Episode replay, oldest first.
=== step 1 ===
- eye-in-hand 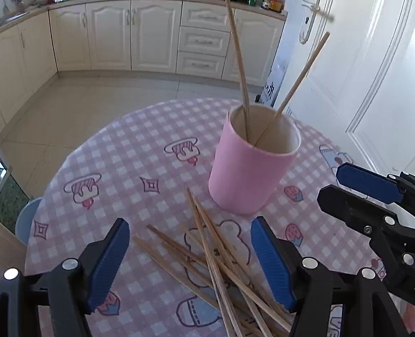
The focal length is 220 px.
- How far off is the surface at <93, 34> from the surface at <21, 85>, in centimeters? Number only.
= 73.8
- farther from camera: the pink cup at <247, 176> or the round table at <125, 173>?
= round table
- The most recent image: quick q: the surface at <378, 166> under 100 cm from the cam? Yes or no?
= yes
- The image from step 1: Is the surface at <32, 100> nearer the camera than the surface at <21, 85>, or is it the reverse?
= surface at <21, 85>
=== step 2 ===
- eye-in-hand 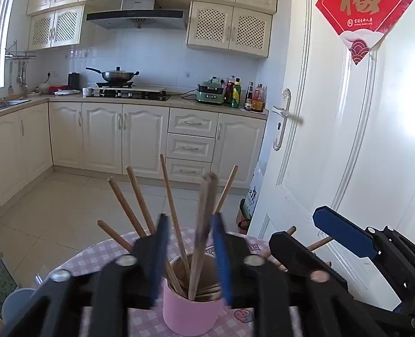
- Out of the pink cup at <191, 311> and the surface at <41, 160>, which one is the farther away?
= surface at <41, 160>
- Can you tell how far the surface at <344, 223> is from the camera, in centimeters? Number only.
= 13.0
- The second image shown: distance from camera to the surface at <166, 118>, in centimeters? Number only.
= 173.4
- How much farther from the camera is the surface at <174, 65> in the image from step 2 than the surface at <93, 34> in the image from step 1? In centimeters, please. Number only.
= 62.5
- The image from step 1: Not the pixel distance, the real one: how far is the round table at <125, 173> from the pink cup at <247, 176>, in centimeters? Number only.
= 15.9
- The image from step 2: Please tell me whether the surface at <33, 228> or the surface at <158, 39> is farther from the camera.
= surface at <158, 39>
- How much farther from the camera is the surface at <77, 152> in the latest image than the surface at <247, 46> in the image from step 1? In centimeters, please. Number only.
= 26.1
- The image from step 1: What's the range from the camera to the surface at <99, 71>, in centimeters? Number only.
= 169.3
